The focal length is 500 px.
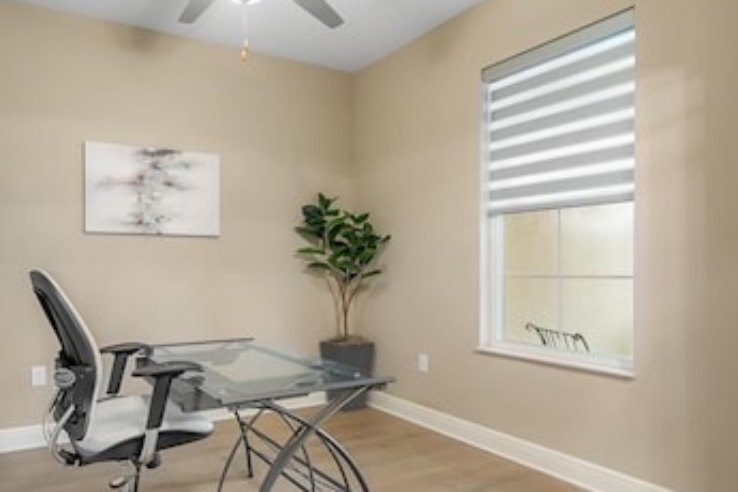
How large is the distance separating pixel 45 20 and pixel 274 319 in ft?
8.54

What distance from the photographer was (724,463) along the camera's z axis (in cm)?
230

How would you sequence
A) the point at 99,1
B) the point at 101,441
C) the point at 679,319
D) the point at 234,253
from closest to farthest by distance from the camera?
the point at 101,441 → the point at 679,319 → the point at 99,1 → the point at 234,253

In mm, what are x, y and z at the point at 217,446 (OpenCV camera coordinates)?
(-1015, 1308, 3059)

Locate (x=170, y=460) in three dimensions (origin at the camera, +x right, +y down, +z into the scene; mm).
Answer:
(-1208, 1288, 2753)

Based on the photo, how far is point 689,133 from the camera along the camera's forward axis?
2.48 m

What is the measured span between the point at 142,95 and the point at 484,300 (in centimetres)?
272

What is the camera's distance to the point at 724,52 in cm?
241

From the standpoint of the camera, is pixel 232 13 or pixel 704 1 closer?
pixel 704 1

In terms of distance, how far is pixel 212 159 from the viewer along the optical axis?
3.62 metres

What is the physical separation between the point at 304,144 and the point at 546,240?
2.04 meters

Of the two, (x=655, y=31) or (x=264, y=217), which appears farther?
(x=264, y=217)

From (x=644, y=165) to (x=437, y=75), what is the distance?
158 centimetres

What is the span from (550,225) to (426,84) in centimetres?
139

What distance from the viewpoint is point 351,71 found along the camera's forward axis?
175 inches

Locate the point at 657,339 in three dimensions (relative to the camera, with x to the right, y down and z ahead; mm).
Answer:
(1288, 443, 2540)

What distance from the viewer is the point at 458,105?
3.54m

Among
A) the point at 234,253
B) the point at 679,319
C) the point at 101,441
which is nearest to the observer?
the point at 101,441

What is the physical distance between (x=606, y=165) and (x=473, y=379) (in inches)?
57.9

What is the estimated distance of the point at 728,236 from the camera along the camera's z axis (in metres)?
2.35

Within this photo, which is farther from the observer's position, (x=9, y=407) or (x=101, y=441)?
(x=9, y=407)

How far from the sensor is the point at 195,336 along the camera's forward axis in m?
3.49

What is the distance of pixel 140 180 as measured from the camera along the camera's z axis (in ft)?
10.8
